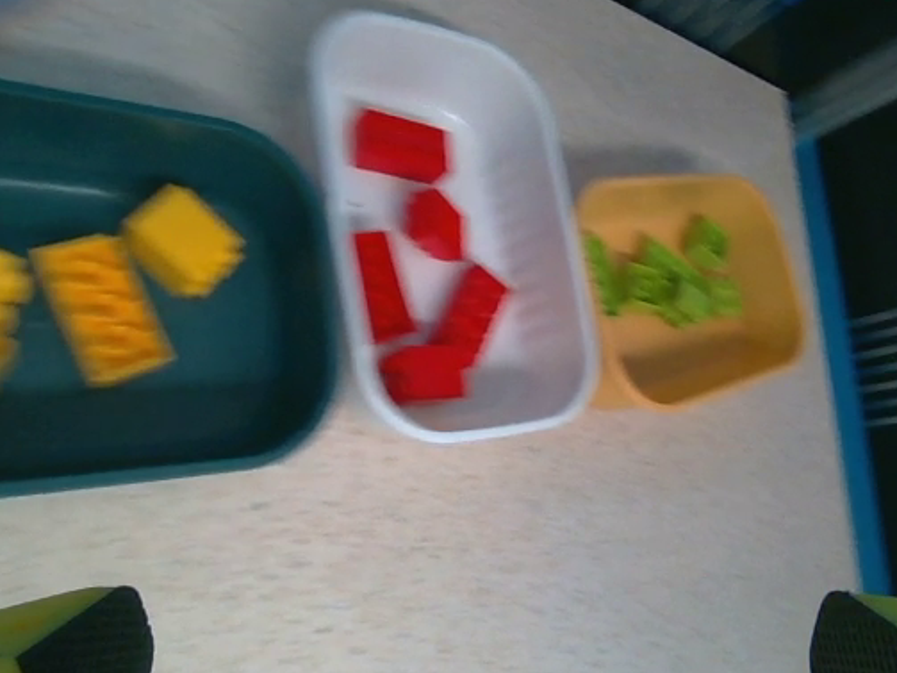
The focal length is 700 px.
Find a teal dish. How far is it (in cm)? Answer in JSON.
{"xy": [168, 391], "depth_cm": 34.6}
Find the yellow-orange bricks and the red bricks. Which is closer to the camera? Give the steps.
Yellow-orange bricks: at (102, 307), depth ≈ 31.8 cm
Red bricks: at (398, 143), depth ≈ 43.4 cm
Depths: 31.8 < 43.4
Closer: yellow-orange bricks
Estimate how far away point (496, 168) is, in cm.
47.2
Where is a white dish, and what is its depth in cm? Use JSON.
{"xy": [551, 213], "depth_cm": 44.6}
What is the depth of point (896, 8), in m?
0.66
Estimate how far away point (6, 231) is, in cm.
32.1
